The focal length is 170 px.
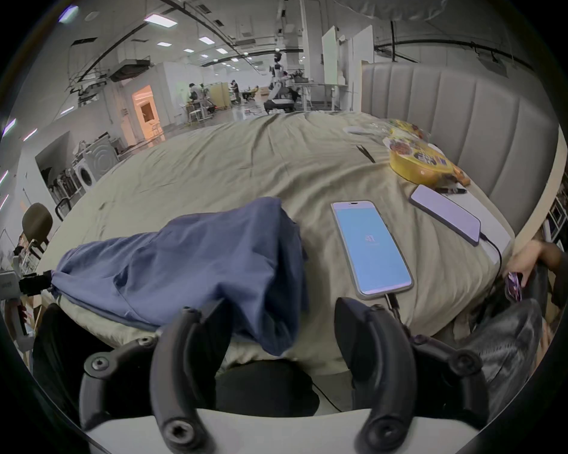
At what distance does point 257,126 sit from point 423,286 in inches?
31.33

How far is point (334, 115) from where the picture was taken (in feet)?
2.501

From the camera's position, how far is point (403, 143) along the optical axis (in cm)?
32.4

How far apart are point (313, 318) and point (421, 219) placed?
0.233 m

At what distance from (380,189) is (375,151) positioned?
0.198 m

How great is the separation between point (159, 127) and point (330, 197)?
7.933 meters

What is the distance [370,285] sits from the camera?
0.158 m

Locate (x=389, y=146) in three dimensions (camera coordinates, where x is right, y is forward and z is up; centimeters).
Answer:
(23.5, 30.8, 17.9)

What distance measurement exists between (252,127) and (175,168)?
0.393 metres

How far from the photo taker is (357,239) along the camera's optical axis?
0.202 m

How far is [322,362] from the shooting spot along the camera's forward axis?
123 mm

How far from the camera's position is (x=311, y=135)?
0.512 meters

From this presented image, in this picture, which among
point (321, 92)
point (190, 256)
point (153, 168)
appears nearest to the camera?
point (190, 256)

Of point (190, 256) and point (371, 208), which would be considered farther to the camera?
point (371, 208)

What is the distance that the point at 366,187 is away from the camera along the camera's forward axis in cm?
28.8

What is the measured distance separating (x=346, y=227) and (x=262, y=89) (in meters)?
7.630

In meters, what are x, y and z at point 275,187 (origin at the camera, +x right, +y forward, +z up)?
(-0.016, 0.304, 0.071)

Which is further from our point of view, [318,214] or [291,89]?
[291,89]

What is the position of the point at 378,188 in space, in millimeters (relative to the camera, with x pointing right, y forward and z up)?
(178, 286, 73)

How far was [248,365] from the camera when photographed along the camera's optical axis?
0.122m

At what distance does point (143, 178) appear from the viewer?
0.446 m

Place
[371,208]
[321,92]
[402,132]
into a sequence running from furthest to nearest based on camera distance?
1. [321,92]
2. [402,132]
3. [371,208]

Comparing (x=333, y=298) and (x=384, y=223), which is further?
(x=384, y=223)
